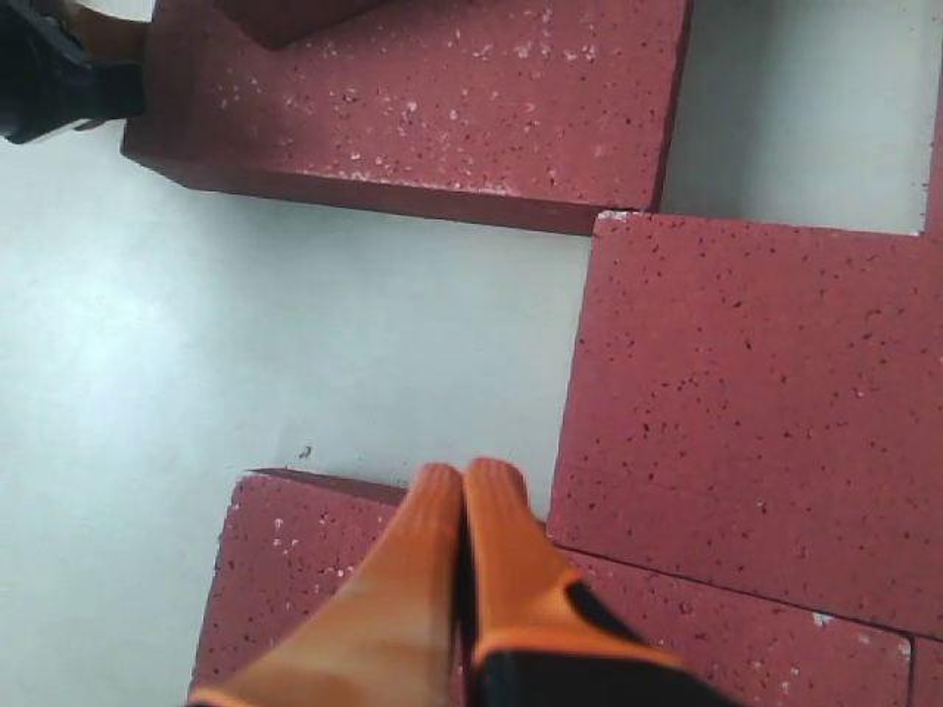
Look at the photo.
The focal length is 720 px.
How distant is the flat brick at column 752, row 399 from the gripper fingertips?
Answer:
15.0 centimetres.
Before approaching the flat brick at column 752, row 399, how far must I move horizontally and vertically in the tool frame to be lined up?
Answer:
9.4 centimetres right, 3.5 centimetres down.
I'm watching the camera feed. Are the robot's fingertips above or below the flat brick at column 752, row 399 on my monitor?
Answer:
Below.
